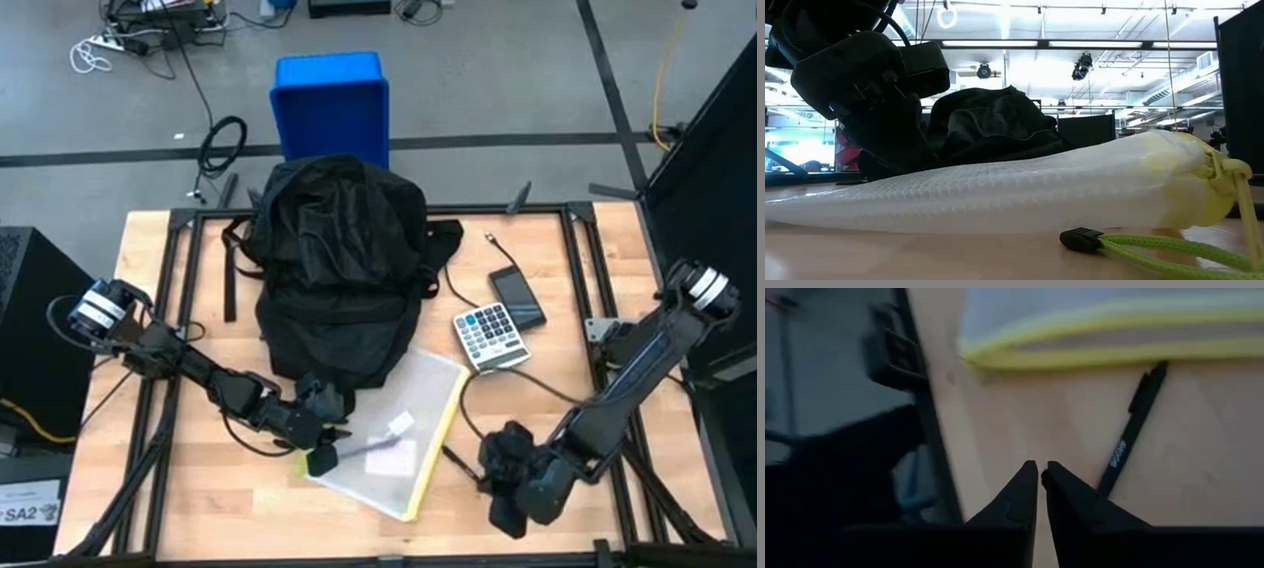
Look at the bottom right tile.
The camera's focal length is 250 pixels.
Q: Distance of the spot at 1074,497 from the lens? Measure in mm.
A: It's roughly 72 mm from the lens.
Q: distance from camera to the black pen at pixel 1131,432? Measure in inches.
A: That's 7.0 in.
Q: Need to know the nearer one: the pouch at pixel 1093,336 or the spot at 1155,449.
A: The spot at 1155,449 is the nearer one.
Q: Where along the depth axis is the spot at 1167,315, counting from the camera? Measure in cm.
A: The camera is 17.4 cm from the spot at 1167,315.
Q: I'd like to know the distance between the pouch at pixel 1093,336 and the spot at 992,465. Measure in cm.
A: ~13.4 cm
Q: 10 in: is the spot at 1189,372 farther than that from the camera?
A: no
